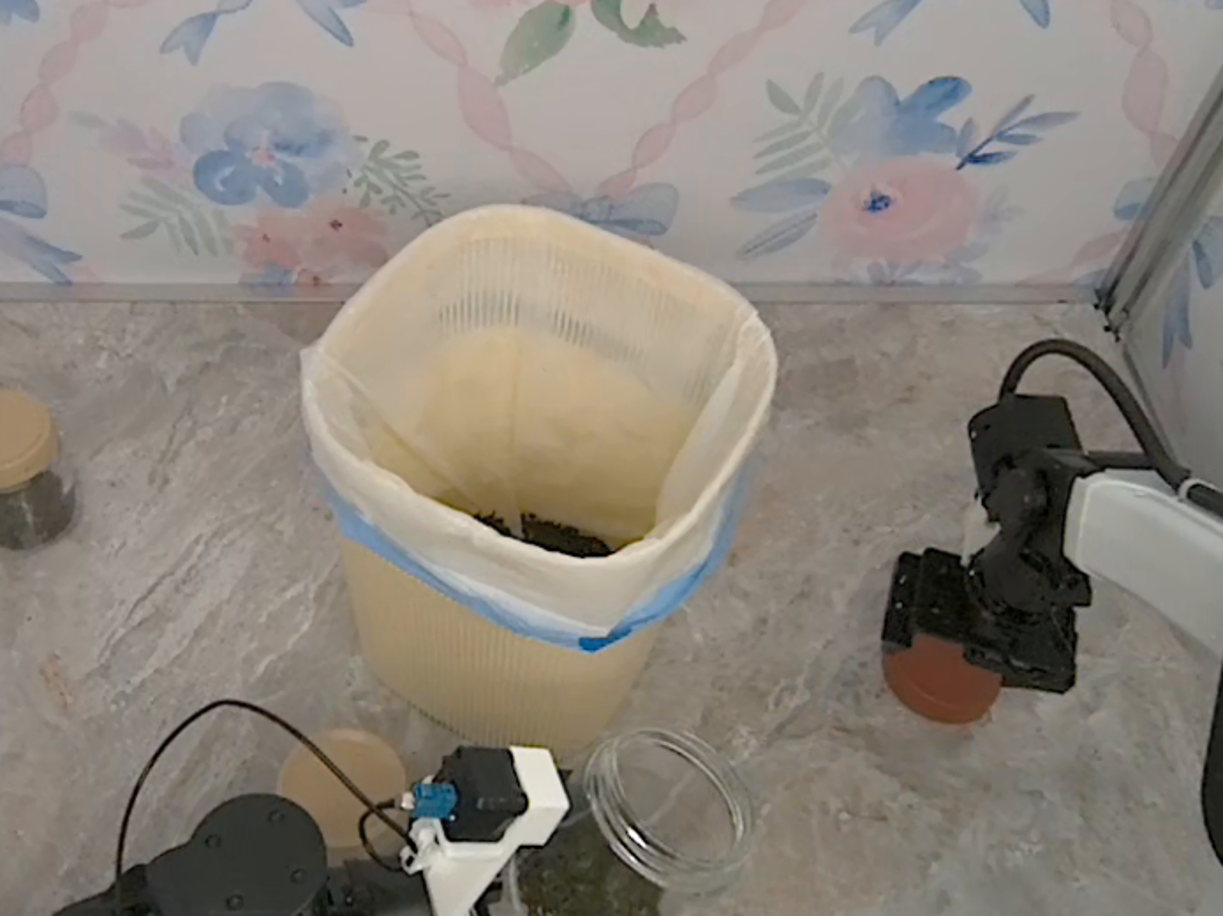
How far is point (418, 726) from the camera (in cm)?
96.0
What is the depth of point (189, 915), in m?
0.511
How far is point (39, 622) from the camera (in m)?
1.017
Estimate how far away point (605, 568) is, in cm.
69.9
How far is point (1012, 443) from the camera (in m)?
0.838
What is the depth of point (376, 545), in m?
0.754
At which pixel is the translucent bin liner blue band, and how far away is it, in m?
(541, 439), 0.997 m
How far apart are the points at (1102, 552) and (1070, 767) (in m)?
0.310
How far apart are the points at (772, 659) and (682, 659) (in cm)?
6.9
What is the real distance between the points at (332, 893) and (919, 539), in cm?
65.8
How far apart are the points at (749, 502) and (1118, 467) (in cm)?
37.0
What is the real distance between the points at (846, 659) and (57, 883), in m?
0.593
